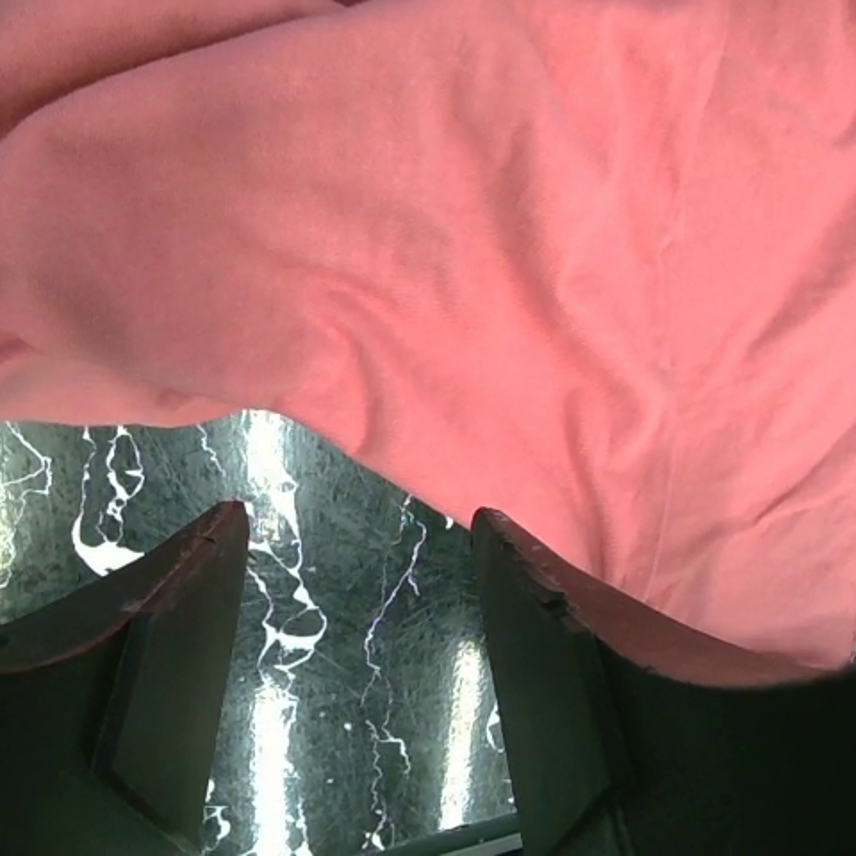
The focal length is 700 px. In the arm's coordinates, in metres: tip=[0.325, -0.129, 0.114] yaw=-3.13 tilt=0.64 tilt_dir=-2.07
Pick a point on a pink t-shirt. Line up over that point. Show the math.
Pink t-shirt: at (585, 263)
Spot straight below the gripper: (267, 411)
Gap right in the image ≈ 0.114 m
Gap up in the image ≈ 0.048 m
Image right, in the arm's axes = (cos(yaw), sin(yaw)) = (cos(-3.13), sin(-3.13)) = (-1.000, -0.012)
Image up, in the arm's axes = (-sin(yaw), cos(yaw)) = (0.012, -1.000)
Move = gap right * image right + gap up * image up = 0.114 * (-1.000, -0.012) + 0.048 * (0.012, -1.000) = (-0.113, -0.049) m
New position = tip + move = (0.325, -0.129) + (-0.113, -0.049) = (0.212, -0.178) m
Length of the move = sqrt((-0.113)^2 + (-0.049)^2) = 0.123 m
Lined up already (within 0.02 m)? 0.123 >= 0.02, so no
